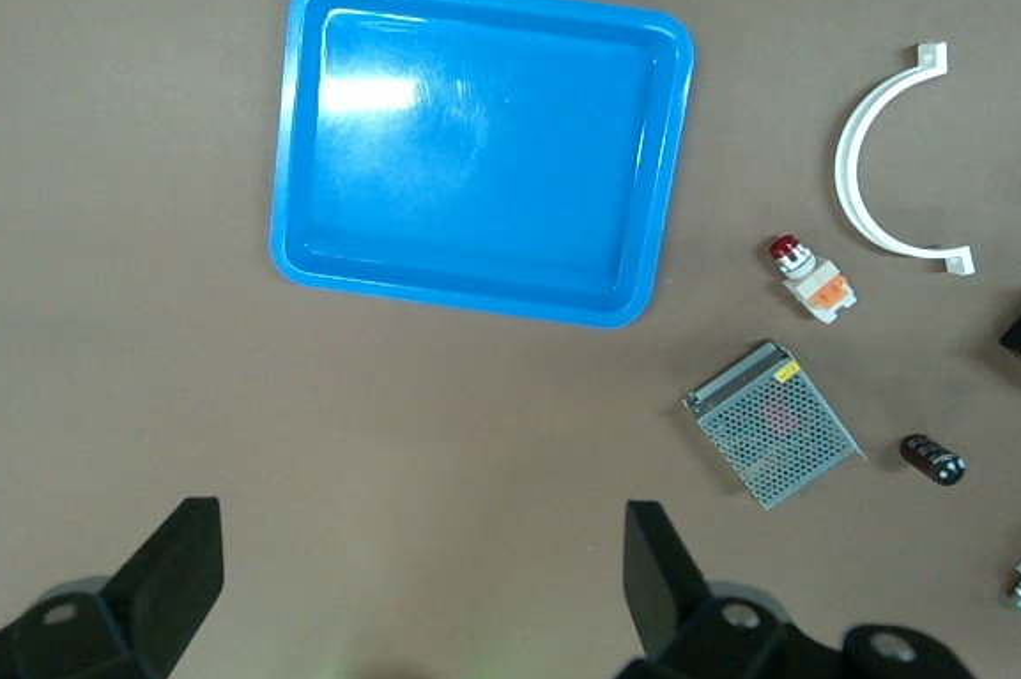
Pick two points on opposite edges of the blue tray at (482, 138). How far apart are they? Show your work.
Physical size ≈ 33.1 cm
Edge pixels: (279, 122), (670, 174)
Apparent size = √((670 - 279)² + (174 - 122)²) = 394 px
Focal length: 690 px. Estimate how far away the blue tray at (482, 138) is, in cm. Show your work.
Distance = focal length × physical size / apparent size = 690 × 33.1 / 394 = 58.0 cm
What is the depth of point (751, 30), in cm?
57.5
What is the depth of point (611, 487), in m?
0.655
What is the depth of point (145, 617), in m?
0.117
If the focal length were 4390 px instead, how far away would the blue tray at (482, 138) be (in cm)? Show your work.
Distance = focal length × physical size / apparent size = 4390 × 33.1 / 394 = 368.8 cm
